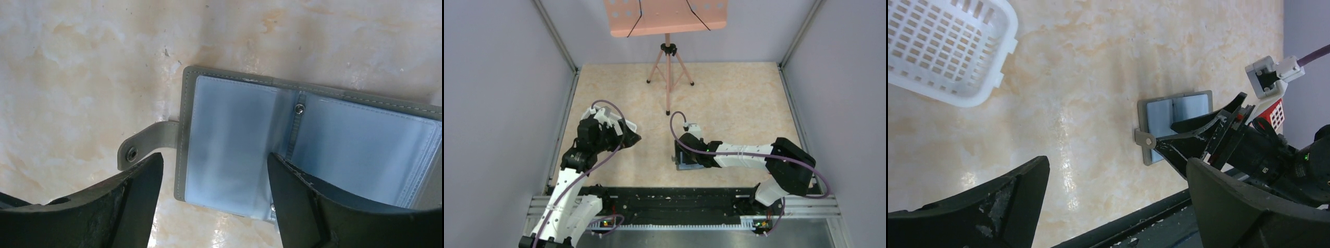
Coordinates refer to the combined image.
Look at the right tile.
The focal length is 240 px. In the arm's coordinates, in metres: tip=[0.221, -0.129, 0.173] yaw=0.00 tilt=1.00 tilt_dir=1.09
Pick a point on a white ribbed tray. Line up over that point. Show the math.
White ribbed tray: at (938, 50)
Going straight down, the gripper lands at: (1034, 146)
Gap right in the picture ≈ -0.091 m
Gap up in the picture ≈ 0.094 m
Picture right, in the arm's axes = (cos(yaw), sin(yaw)) = (cos(0.00), sin(0.00)) = (1.000, 0.000)
Picture up, in the arm's axes = (-sin(yaw), cos(yaw)) = (0.000, 1.000)
Move = gap right × picture right + gap up × picture up = -0.091 × (1.000, 0.000) + 0.094 × (0.000, 1.000) = (-0.091, 0.094) m
Goal = tip + move = (0.221, -0.129) + (-0.091, 0.094) = (0.130, -0.035) m
Distance to move = √((-0.091)² + 0.094²) = 0.131 m
Lined up before moving (within 0.02 m)? 0.131 ≥ 0.02, so no
